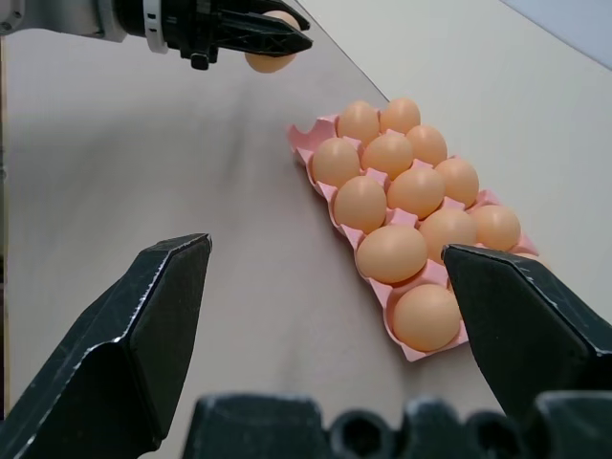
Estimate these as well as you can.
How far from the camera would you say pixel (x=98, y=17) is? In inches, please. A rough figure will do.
It's 11 inches away.
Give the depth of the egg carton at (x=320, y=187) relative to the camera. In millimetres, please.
I'd estimate 298 millimetres.
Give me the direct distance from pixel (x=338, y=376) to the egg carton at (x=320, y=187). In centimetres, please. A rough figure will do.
Looks like 14 centimetres.
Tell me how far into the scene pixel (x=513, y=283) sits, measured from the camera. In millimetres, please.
I'd estimate 72 millimetres.
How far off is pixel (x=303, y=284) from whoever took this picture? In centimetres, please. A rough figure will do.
Around 28 centimetres.
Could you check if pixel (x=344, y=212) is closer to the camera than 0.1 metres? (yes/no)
No
